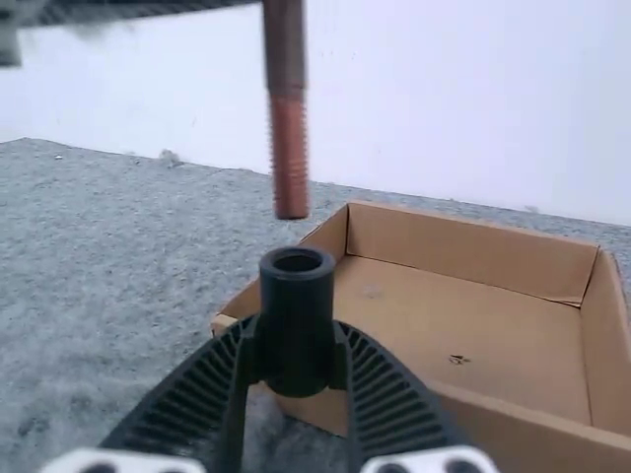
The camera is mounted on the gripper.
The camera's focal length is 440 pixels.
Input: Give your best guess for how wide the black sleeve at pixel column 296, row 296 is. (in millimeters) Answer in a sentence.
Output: Measured across, the black sleeve at pixel column 296, row 296 comes to 20 millimeters.
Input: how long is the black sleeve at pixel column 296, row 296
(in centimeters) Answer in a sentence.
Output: The span of the black sleeve at pixel column 296, row 296 along its longest direction is 4.2 centimeters.
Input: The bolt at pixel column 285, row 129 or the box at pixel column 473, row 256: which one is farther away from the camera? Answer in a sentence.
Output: Looking at the bolt at pixel column 285, row 129 and the box at pixel column 473, row 256, the one further back is the box.
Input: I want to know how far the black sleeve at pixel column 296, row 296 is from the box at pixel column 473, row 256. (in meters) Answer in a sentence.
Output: The distance separating the black sleeve at pixel column 296, row 296 and the box at pixel column 473, row 256 is roughly 0.223 meters.
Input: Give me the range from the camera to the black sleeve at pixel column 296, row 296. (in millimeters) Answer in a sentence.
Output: The camera sees the black sleeve at pixel column 296, row 296 at a depth of 113 millimeters.
